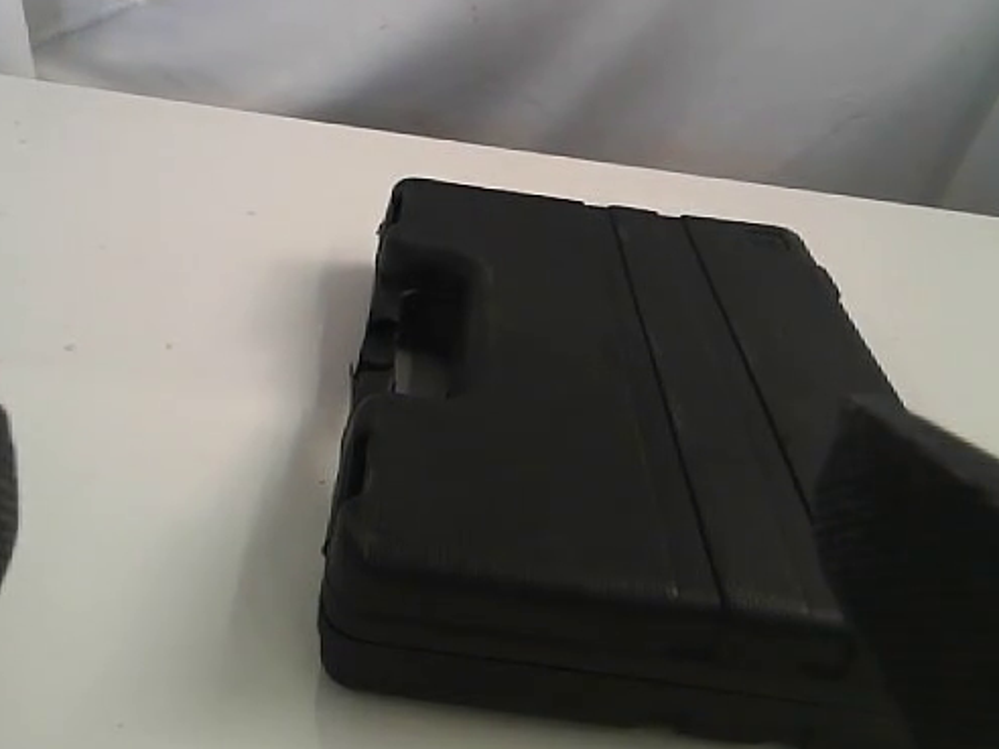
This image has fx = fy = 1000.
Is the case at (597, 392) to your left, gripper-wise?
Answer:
No
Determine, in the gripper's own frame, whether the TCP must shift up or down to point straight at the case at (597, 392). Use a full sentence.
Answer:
In the gripper frame, pointing straight at the case at (597, 392) requires the gripper to move down.
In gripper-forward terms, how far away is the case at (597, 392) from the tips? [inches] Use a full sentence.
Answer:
The along-axis distance from the fingertips to the case at (597, 392) works out to 8.9 inches.
